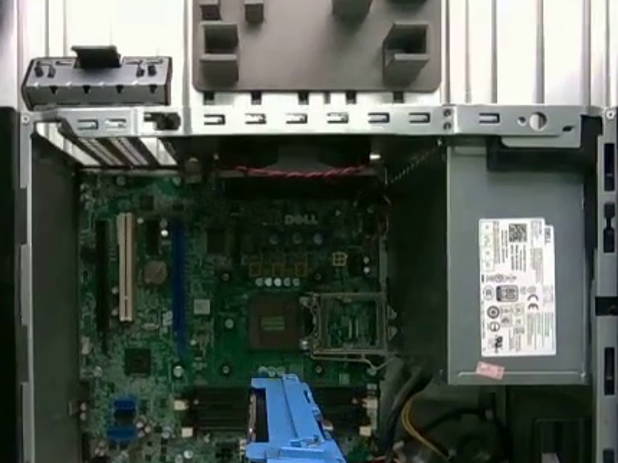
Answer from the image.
Depth estimate for the square chip at (x=276, y=321), please. Measure in centimetres. Round it. Answer in a sentence.

Relative to the camera, the square chip at (x=276, y=321) sits at a depth of 46 centimetres.

Ignore everything else; how wide is the square chip at (x=276, y=321) in centimetres? Round it. Answer in a sentence.

Edge to edge, the square chip at (x=276, y=321) spans 4 centimetres.

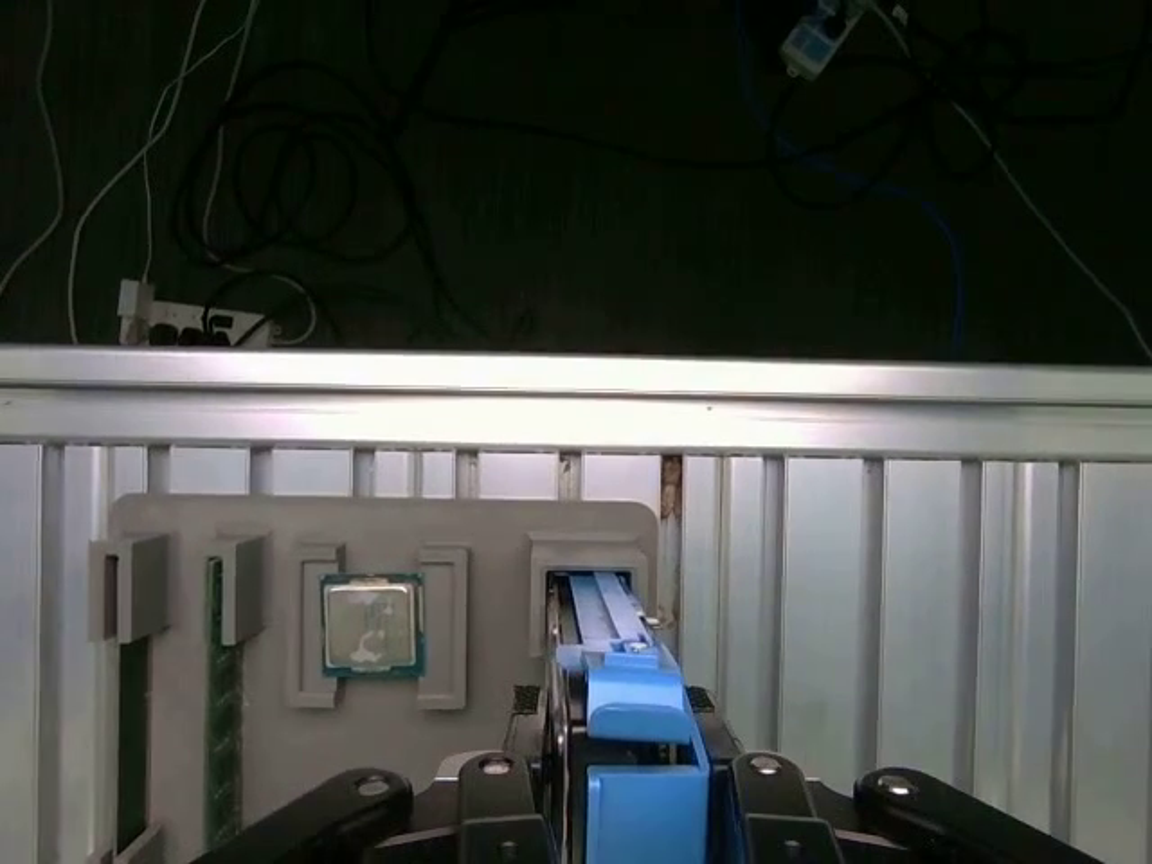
Depth estimate for the grey parts tray, please. Measure in centimetres. Round it. Answer in a sentence.

Relative to the camera, the grey parts tray sits at a depth of 27 centimetres.

